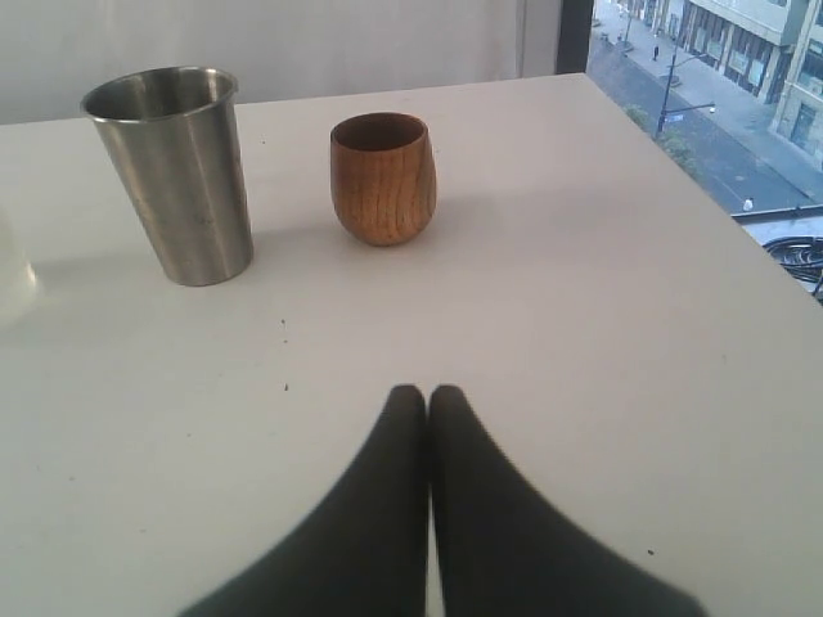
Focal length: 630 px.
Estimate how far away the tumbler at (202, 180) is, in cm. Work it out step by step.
True span ≈ 14.4 cm
Edge pixels: (147, 70), (246, 268)
Span in pixels = sqrt((246 - 147)^2 + (268 - 70)^2) = 221 px
Depth = focal length * true span / span in pixels = 630 * 14.4 / 221 = 41.0 cm
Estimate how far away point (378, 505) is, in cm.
7.7
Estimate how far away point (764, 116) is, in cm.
211.0
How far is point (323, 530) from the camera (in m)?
0.072
